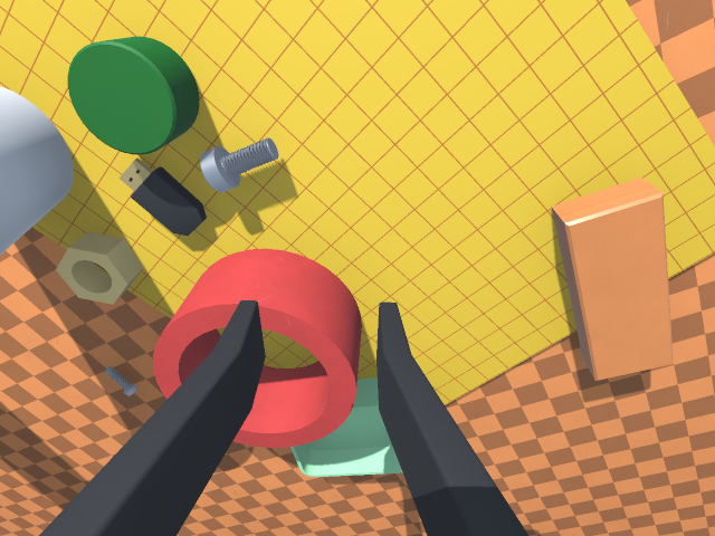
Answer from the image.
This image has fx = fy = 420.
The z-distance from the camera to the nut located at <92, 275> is 23.0 centimeters.
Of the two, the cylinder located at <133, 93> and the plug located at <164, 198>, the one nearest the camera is the cylinder.
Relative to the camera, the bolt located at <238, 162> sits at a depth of 18.4 centimeters.
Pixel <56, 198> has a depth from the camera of 19.8 centimeters.
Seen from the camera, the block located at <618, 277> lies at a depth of 19.4 centimeters.
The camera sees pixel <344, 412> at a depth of 21.5 centimeters.
